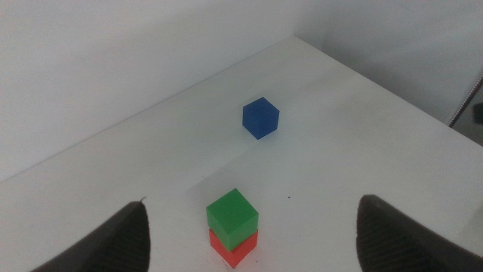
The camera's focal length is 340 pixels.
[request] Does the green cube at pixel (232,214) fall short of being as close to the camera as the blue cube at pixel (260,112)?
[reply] no
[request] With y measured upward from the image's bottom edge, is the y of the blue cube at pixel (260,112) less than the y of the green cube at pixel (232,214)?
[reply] no
